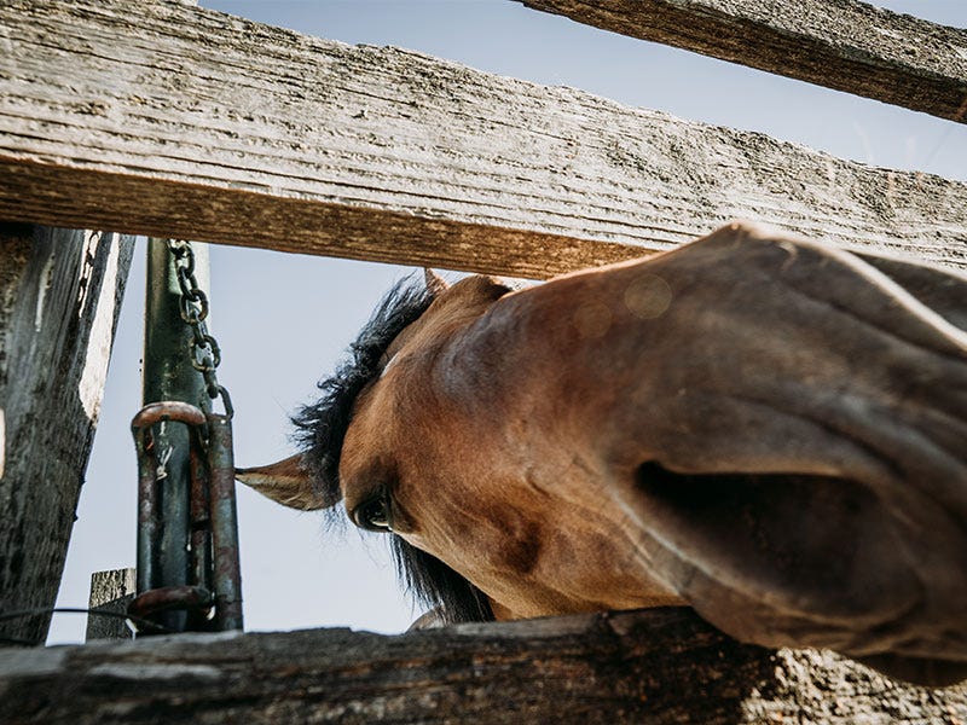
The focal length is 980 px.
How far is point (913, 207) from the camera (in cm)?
97.1
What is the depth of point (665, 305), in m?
0.607
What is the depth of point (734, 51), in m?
0.947
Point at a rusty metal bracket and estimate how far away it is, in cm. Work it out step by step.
Location: (204, 520)
Endpoints: (178, 401), (197, 628)
Apparent size = sqrt((197 - 178)^2 + (628 - 401)^2) = 228 px
Real size: about 19.9 cm
Depth = focal length * real size / apparent size = 980 * 19.9 / 228 = 85.5 cm
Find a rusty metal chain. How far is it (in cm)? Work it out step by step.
Location: (197, 322)
Endpoints: (177, 239), (227, 415)
Apparent size = sqrt((227 - 177)^2 + (415 - 239)^2) = 183 px
Real size: about 18.8 cm
Depth = focal length * real size / apparent size = 980 * 18.8 / 183 = 100.7 cm
